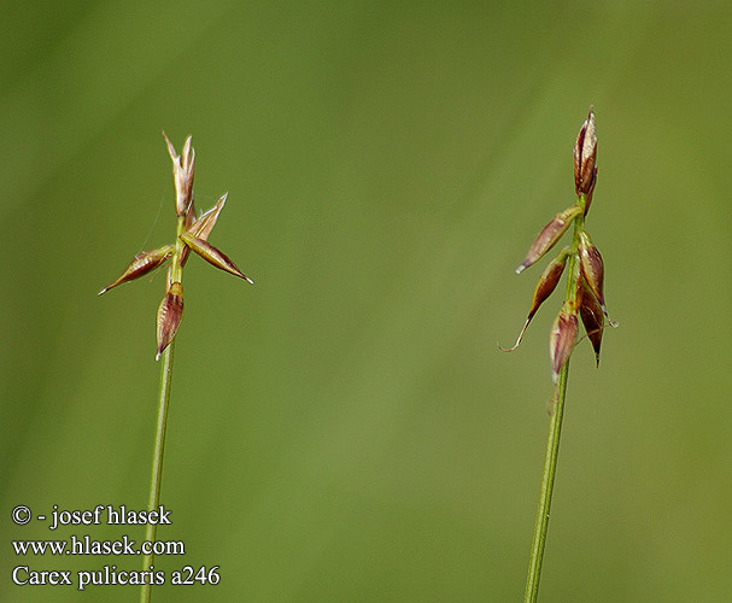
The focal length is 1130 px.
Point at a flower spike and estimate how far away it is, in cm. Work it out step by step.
Pixel: (578, 264)
Opposite edges: (556, 382), (590, 107)
Span in pixels = √((590 - 556)² + (382 - 107)²) = 277 px
Physical span ≈ 1.6 cm
Distance = focal length · physical span / span in pixels = 1130 · 1.6 / 277 = 6.5 cm
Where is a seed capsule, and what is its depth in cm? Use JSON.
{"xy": [543, 290], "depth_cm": 6.5}
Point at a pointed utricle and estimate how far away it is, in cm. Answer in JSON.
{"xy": [592, 269], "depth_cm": 6.5}
